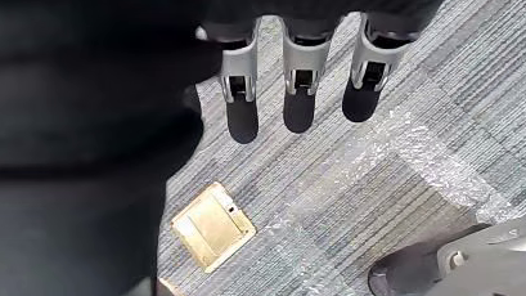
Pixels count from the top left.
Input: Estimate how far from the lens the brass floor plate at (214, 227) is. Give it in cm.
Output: Its depth is about 61.1 centimetres.
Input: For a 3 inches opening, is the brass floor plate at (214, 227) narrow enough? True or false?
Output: False
